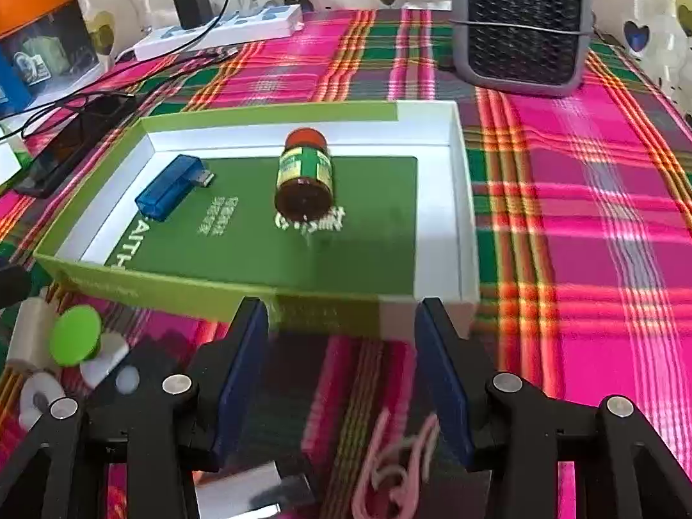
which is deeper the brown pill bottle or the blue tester The blue tester.
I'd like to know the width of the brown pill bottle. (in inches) 1.2 inches.
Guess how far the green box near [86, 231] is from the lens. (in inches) 9.0 inches.
